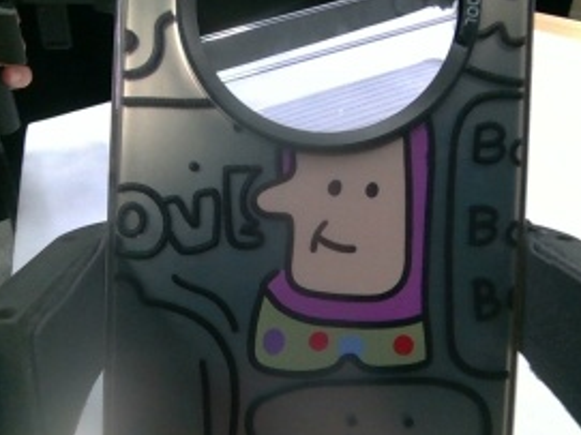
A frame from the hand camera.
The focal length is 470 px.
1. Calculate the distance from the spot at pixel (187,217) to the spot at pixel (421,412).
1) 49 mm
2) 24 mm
1
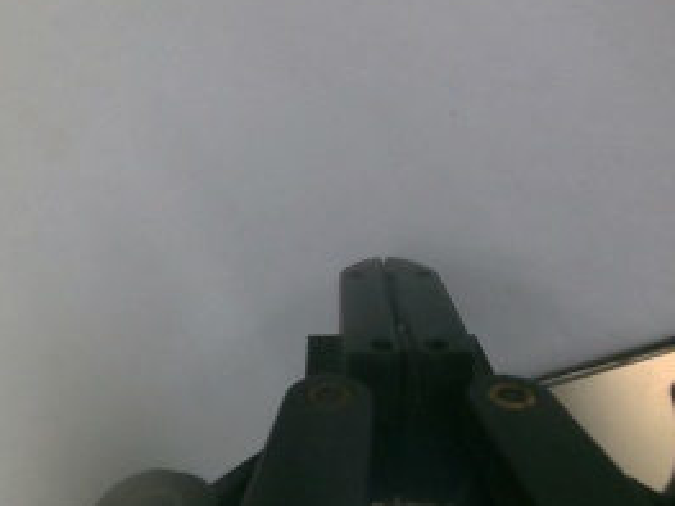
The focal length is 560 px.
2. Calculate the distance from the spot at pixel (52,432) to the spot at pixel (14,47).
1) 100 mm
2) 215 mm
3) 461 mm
1
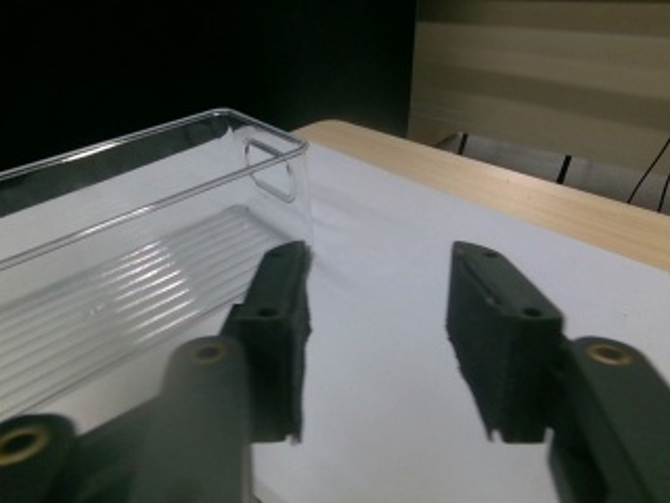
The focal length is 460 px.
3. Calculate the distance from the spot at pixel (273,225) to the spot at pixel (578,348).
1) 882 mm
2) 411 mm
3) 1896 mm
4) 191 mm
4
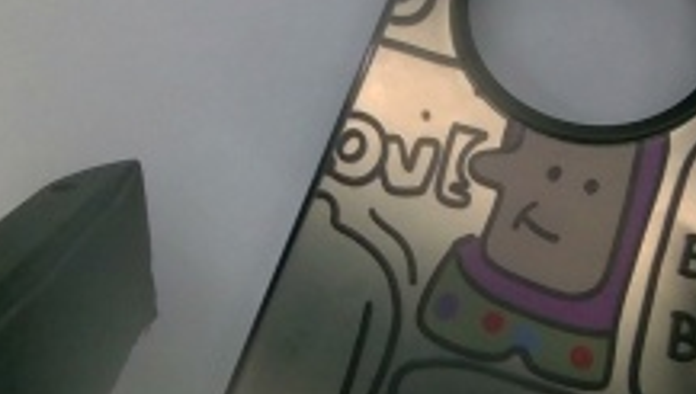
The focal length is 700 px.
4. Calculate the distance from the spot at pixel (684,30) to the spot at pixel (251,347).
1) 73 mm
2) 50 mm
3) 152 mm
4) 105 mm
4
